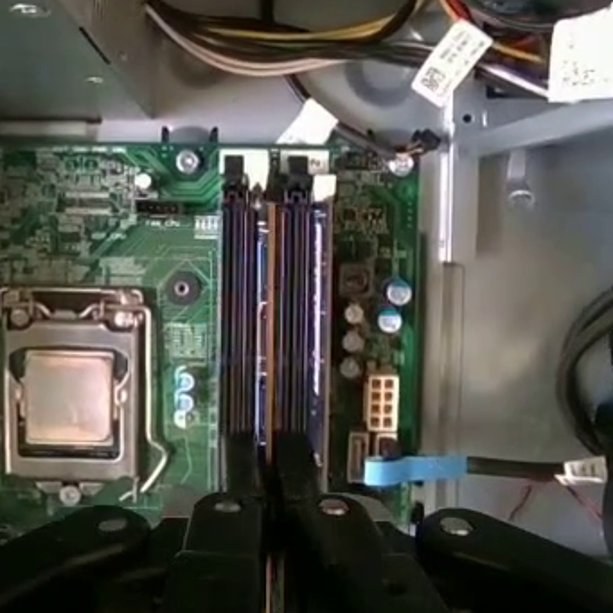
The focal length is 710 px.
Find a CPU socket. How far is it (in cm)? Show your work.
Position in the image: (78, 342)
Opposite edges: (74, 288), (74, 480)
Apparent span = 480 - 288 = 192 px
Actual span ≈ 6.6 cm
Distance = focal length × actual span / apparent span = 710 × 6.6 / 192 = 24.4 cm
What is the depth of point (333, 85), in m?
0.250
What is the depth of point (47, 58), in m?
0.151
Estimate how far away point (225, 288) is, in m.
0.236
